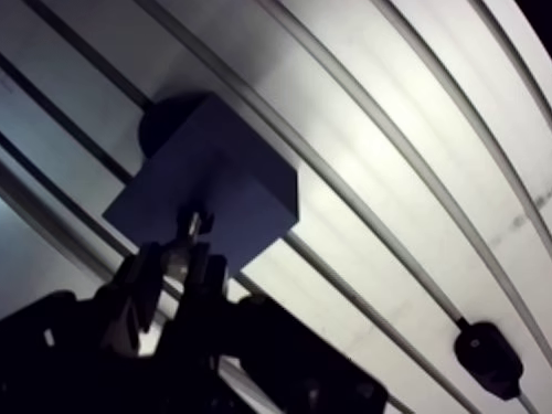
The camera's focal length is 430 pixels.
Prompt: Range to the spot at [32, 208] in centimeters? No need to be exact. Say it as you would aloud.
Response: twenty-nine centimetres

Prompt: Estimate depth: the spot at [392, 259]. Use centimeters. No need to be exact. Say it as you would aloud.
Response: thirty centimetres

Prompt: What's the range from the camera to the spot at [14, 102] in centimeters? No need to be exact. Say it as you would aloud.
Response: twenty-five centimetres

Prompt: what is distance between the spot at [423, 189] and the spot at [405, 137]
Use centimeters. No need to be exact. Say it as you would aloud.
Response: four centimetres

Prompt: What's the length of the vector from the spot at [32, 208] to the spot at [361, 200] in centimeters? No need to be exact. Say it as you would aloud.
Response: twenty-five centimetres

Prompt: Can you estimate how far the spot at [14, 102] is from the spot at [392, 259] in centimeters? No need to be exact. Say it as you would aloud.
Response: thirty centimetres

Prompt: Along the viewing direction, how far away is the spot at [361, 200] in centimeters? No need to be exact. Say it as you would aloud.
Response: twenty-nine centimetres

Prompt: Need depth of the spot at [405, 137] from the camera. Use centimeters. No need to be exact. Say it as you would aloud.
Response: twenty-seven centimetres

